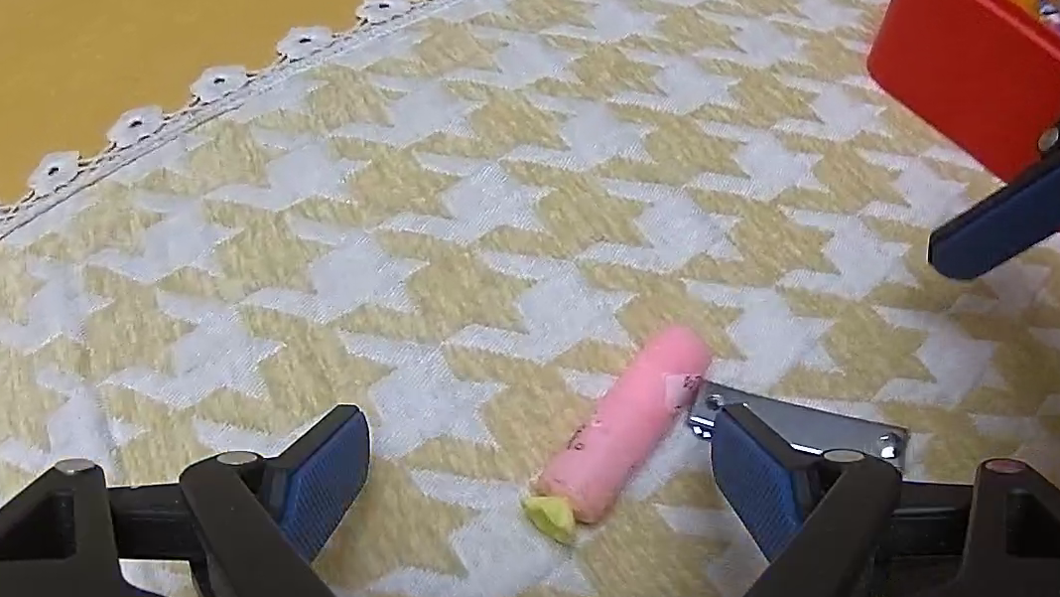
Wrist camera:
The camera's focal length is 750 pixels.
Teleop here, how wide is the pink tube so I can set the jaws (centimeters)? 1.7 cm
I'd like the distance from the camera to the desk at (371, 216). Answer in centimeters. 21.9 cm
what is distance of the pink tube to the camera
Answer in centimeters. 17.0 cm
